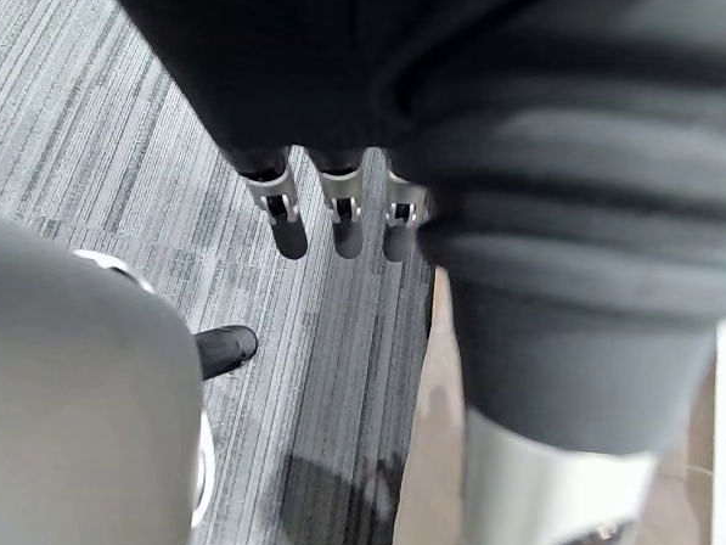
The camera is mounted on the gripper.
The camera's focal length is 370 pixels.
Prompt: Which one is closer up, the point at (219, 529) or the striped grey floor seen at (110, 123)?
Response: the point at (219, 529)

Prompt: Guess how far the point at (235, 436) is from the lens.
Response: 56.3 cm

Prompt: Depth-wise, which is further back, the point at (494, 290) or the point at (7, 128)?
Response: the point at (7, 128)

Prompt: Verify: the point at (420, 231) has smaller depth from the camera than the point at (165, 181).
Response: yes

